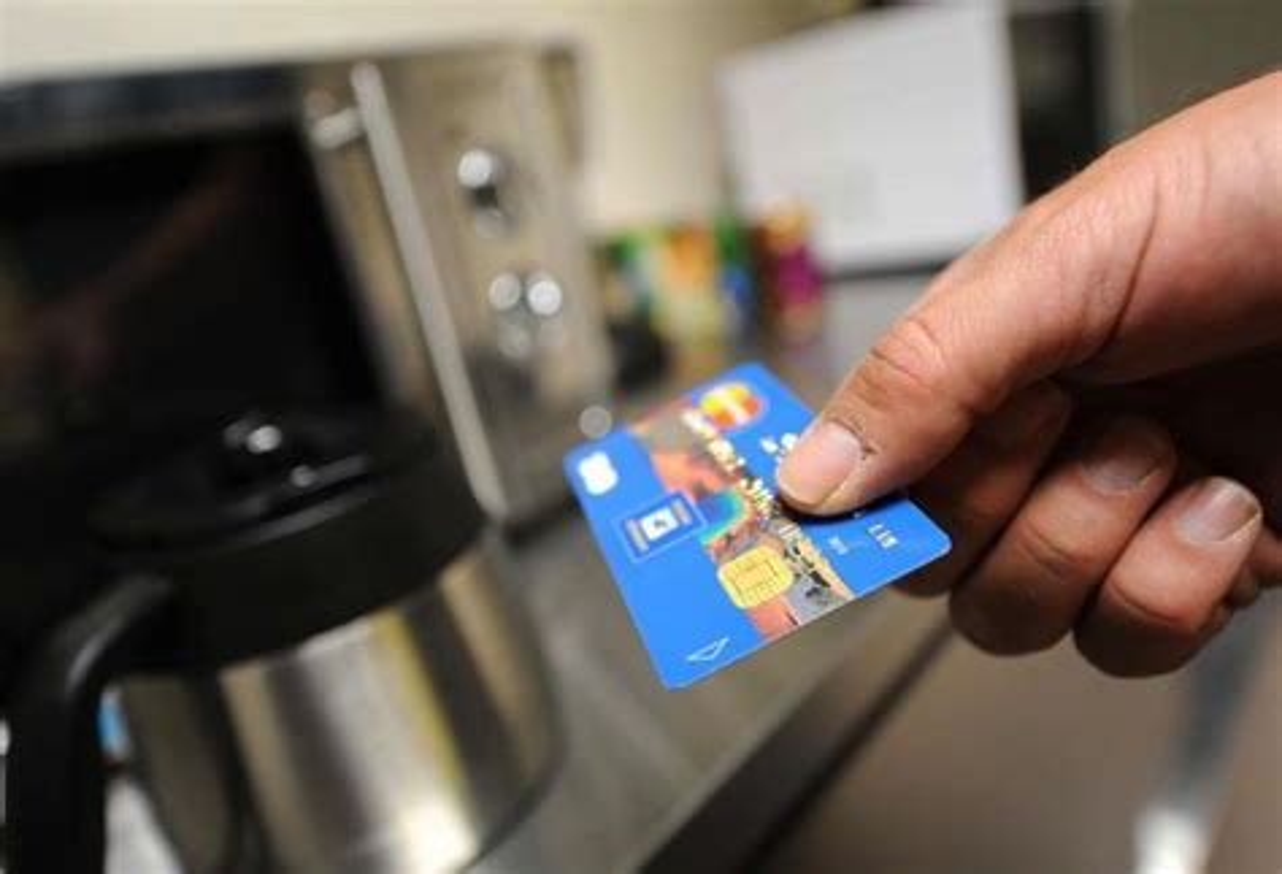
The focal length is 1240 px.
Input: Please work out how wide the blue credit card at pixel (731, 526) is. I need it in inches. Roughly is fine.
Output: 3
